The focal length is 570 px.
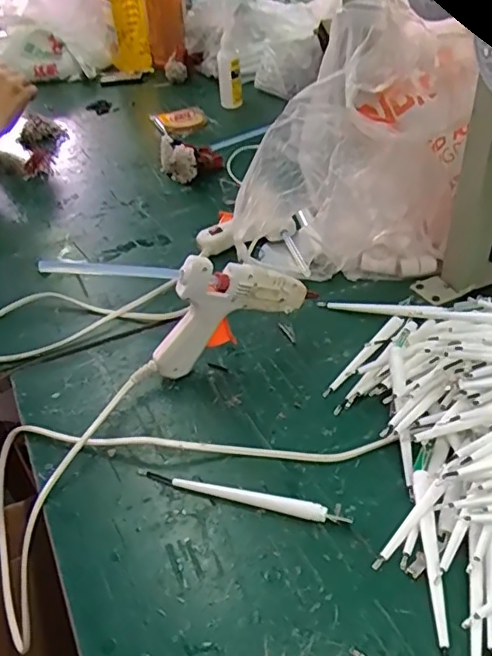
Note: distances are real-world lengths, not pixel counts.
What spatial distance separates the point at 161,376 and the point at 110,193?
0.380m

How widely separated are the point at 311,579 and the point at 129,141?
0.757m

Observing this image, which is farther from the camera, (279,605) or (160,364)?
(160,364)

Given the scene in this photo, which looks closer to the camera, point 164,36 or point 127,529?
point 127,529

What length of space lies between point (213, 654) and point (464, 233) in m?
0.411

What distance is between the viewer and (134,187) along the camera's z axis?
0.791m

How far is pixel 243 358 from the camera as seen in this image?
1.692 feet

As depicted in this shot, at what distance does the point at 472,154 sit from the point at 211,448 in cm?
33.0

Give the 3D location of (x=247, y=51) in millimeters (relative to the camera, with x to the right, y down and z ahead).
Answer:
(4, -489, 1052)

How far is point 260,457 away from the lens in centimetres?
42.8

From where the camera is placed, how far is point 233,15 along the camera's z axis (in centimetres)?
106.6

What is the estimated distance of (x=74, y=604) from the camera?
1.149 feet

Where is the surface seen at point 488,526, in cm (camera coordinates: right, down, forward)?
(14.9, 12.1, 34.0)

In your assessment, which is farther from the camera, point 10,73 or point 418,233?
point 10,73

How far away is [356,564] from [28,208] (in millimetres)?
647

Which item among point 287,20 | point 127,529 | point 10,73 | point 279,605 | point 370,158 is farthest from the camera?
point 287,20

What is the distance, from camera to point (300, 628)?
327mm

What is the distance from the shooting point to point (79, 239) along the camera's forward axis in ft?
2.287

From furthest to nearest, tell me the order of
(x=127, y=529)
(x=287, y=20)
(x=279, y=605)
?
(x=287, y=20)
(x=127, y=529)
(x=279, y=605)

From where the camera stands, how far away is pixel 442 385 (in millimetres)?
420

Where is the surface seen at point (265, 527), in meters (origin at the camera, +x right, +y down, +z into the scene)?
(0.014, 0.137, 0.381)

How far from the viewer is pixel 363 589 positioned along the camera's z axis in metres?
0.343

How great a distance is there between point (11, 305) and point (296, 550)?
38.5 centimetres
